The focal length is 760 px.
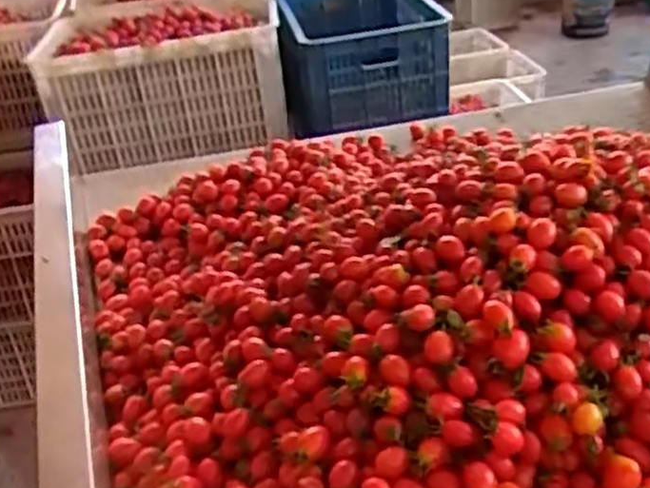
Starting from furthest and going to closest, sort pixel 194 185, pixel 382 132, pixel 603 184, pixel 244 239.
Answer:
pixel 382 132
pixel 194 185
pixel 244 239
pixel 603 184

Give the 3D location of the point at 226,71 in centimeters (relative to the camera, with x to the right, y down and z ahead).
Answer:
(-20.4, -35.8, 156.7)

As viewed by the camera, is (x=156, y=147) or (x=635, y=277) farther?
(x=156, y=147)

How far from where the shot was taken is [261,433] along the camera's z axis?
26.94 inches

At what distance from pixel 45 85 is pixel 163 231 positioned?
2.153 ft

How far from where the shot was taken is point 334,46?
1.547 metres

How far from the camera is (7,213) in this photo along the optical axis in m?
1.656

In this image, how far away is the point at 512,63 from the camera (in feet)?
8.490

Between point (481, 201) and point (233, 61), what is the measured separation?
93.4cm

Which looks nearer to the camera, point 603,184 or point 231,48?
point 603,184

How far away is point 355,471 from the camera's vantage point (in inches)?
23.76

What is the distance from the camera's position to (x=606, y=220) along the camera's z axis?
682mm

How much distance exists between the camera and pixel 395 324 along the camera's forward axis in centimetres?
66.0

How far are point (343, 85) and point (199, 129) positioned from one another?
33.2cm

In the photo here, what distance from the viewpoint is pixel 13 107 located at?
1.864 metres

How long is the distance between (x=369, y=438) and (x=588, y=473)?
0.175 meters

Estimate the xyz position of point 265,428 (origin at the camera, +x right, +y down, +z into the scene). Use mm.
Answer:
(-55, 169, 696)

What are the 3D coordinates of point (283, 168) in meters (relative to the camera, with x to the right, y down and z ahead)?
(-0.063, -0.113, 1.137)

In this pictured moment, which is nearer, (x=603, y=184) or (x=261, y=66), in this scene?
(x=603, y=184)

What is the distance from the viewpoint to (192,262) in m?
1.018

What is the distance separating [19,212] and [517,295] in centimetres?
130.2

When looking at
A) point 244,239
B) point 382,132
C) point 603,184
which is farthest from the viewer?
point 382,132

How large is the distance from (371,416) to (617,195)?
1.041 feet
